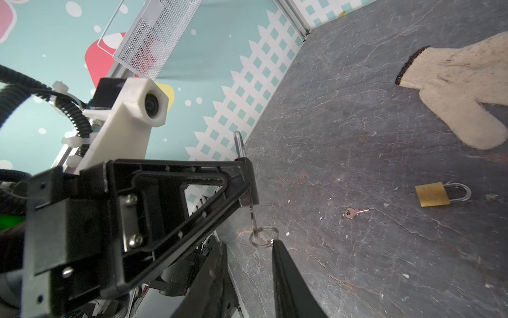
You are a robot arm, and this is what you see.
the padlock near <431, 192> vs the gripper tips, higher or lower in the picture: Higher
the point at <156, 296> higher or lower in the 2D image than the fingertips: Lower
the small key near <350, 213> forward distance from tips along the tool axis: 14cm
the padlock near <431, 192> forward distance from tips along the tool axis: 10cm
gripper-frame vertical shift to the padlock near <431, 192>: 4cm down
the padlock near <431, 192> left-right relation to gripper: Right
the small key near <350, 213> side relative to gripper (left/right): Right
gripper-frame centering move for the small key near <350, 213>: 16cm right; 11cm down
